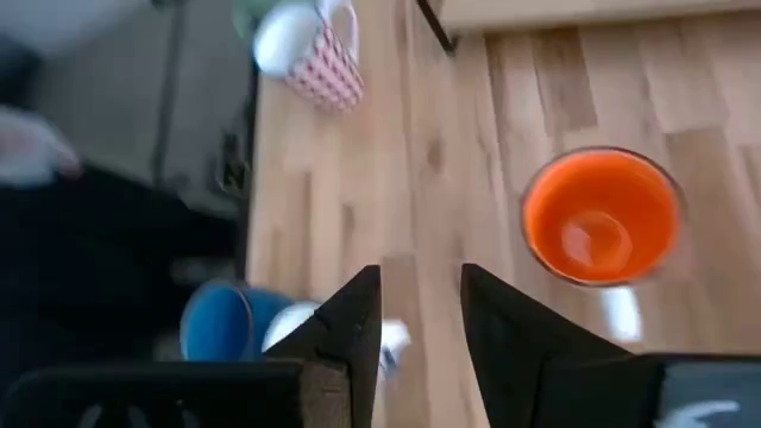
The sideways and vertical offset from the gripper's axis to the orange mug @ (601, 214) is 16 centimeters right and 5 centimeters down.
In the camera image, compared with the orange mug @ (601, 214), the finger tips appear lower.
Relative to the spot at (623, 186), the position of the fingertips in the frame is lower.
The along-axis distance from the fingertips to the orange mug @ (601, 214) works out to 19 centimeters.
